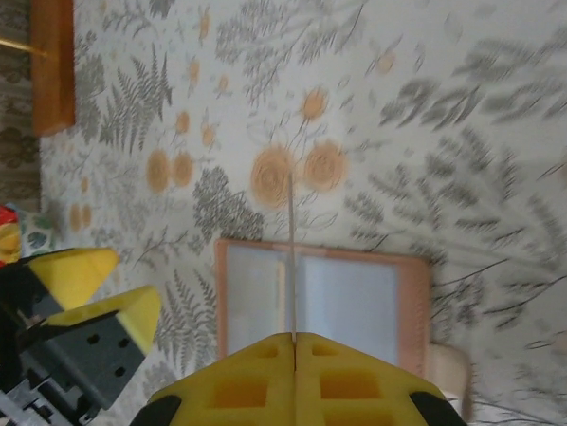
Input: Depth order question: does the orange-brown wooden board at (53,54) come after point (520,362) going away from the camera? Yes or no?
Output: yes
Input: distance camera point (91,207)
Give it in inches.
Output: 17.6 inches
